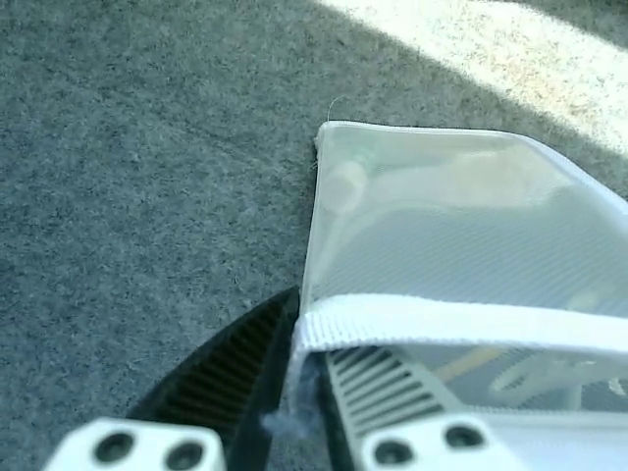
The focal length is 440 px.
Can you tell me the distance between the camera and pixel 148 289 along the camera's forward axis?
282 millimetres

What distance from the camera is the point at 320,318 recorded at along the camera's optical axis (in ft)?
0.369

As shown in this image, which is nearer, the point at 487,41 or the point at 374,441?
the point at 374,441

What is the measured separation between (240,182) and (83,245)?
0.107m

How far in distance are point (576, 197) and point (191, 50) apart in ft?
0.864

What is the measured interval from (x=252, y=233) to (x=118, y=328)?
0.103m

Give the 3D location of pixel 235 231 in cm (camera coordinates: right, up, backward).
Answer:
(-5.0, 0.3, -28.5)

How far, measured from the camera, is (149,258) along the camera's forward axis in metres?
0.283

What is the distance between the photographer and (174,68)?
28.9 centimetres

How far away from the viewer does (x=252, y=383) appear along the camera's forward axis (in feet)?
0.314

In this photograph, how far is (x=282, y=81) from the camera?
0.951 feet

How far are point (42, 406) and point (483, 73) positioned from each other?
35.3cm

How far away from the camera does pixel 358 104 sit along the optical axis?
11.42 inches

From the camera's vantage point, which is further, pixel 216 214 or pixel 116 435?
pixel 216 214

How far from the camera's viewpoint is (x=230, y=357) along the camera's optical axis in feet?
0.339

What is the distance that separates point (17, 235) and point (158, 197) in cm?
9.2

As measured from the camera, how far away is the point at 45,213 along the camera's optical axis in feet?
0.928

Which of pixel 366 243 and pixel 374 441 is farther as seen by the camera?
pixel 366 243

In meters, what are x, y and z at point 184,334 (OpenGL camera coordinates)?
(-0.081, -0.062, -0.281)

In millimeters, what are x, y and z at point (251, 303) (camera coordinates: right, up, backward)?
(-39, -43, -281)

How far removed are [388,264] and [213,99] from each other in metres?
0.154
